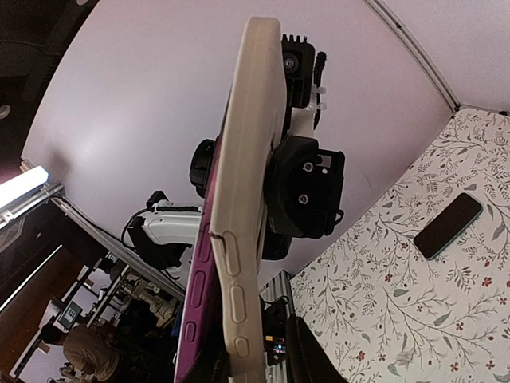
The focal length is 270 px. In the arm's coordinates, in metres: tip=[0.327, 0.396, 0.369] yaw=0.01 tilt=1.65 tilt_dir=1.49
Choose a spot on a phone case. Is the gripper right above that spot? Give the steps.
Phone case: at (250, 159)
Where the gripper would land: (259, 329)
Offset right in the image ≈ 0.046 m, ignoring height (the point only appears left of the landing spot because of the viewpoint)
Offset up in the image ≈ 0.001 m
Image right, in the arm's axes = (cos(yaw), sin(yaw)) = (cos(0.01), sin(0.01)) = (1.000, 0.010)
Image up, in the arm's axes = (-sin(yaw), cos(yaw)) = (-0.010, 1.000)
Move = offset right × image right + offset up × image up = 0.046 × (1.000, 0.010) + 0.001 × (-0.010, 1.000) = (0.046, 0.001) m
Goal = tip + move = (0.327, 0.396) + (0.046, 0.001) = (0.373, 0.397) m
Distance to move = √(0.046² + 0.001²) = 0.046 m
Lined up (within 0.02 m)? 0.046 ≥ 0.02, so no
